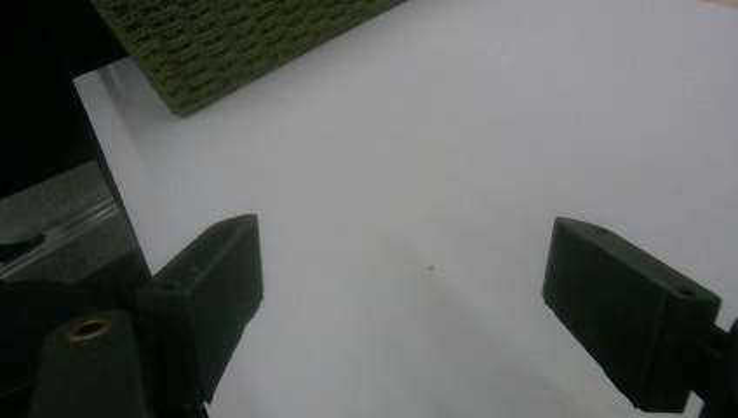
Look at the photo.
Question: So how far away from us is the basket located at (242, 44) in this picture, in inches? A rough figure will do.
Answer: Approximately 14 in

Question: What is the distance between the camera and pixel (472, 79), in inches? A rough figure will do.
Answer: Approximately 13 in

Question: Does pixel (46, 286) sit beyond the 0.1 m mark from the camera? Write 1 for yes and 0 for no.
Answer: 1

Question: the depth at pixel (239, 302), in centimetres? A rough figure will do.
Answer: Approximately 9 cm

